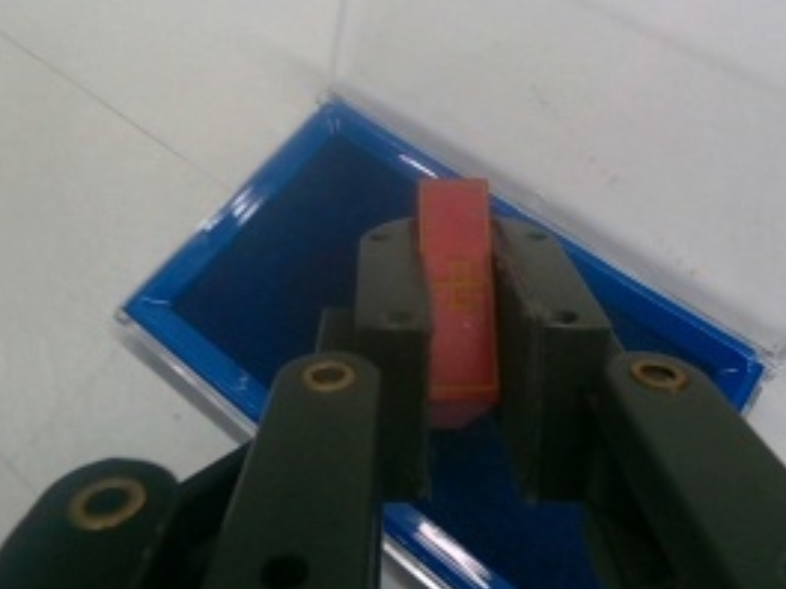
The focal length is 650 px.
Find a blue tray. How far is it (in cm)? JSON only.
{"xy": [227, 304], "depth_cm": 16.1}
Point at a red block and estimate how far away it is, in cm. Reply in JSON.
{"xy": [454, 224], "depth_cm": 10.1}
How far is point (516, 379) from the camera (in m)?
0.082
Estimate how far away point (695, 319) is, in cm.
15.1
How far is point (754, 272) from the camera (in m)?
0.177
